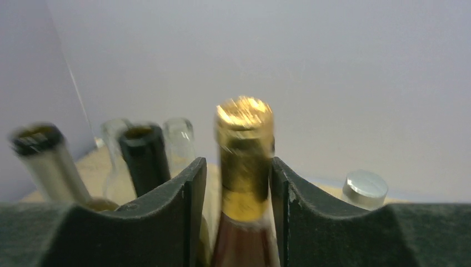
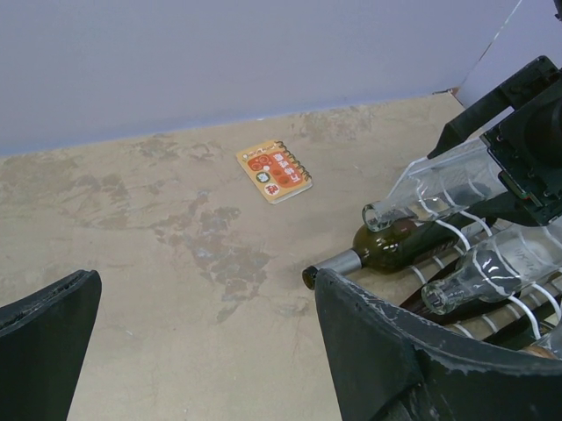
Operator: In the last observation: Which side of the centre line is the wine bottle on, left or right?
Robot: Right.
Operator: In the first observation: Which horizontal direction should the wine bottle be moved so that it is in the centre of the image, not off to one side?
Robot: Right.
